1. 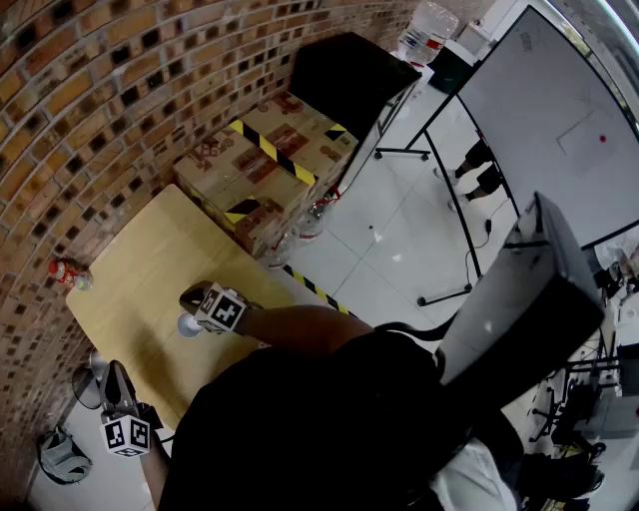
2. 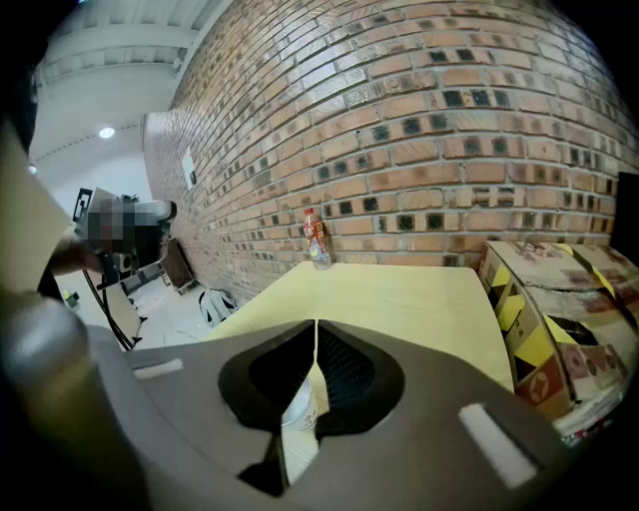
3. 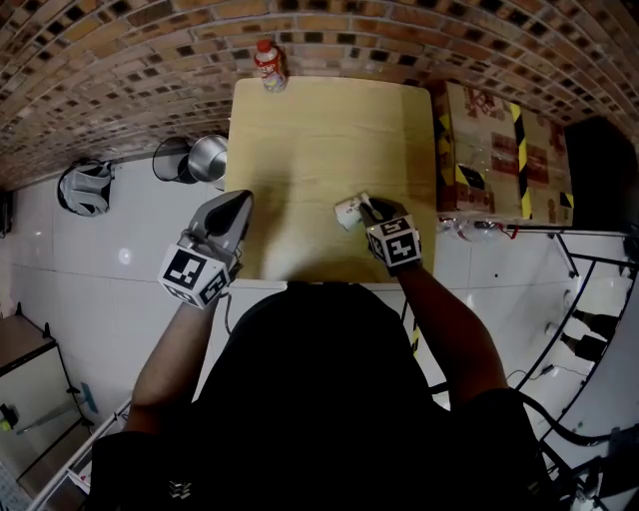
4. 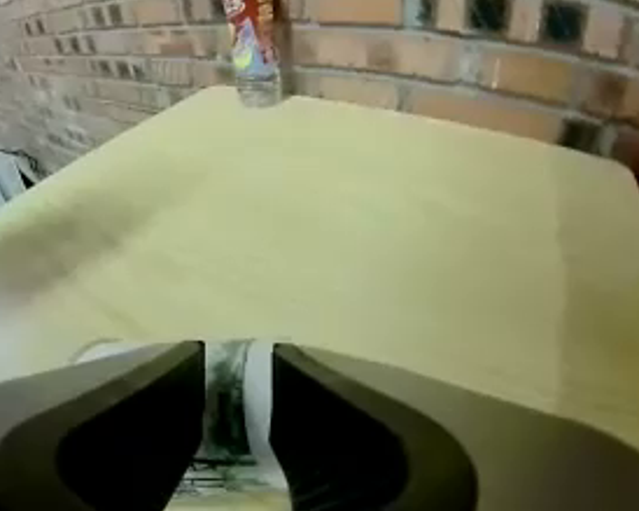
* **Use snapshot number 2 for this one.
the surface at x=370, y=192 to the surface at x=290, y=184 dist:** 27.7 centimeters
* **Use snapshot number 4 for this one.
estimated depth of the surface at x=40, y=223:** 28.0 centimeters
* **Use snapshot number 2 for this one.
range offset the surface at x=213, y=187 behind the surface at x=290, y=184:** 29.3 centimeters
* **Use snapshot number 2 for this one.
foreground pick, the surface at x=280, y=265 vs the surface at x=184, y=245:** the surface at x=280, y=265
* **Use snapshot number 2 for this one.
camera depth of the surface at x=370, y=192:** 38.5 centimeters
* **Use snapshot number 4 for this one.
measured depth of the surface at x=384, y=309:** 23.1 centimeters
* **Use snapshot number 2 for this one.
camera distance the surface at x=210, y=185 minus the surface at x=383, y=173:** 46.5 centimeters
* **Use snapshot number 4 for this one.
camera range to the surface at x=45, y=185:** 32.5 centimeters
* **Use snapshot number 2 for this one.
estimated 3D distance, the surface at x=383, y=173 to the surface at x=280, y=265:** 59.7 centimeters
